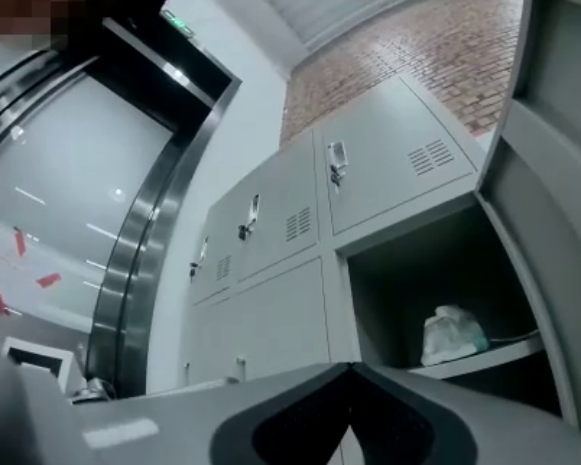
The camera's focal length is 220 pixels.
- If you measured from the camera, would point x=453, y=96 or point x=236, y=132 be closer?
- Of point x=453, y=96 and point x=236, y=132, the camera is closer to point x=453, y=96.
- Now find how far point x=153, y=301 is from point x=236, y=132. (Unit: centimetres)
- The distance of point x=236, y=132 from point x=153, y=301 is about 118.4 cm.
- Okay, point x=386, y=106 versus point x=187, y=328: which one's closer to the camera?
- Of point x=386, y=106 and point x=187, y=328, the camera is closer to point x=386, y=106.
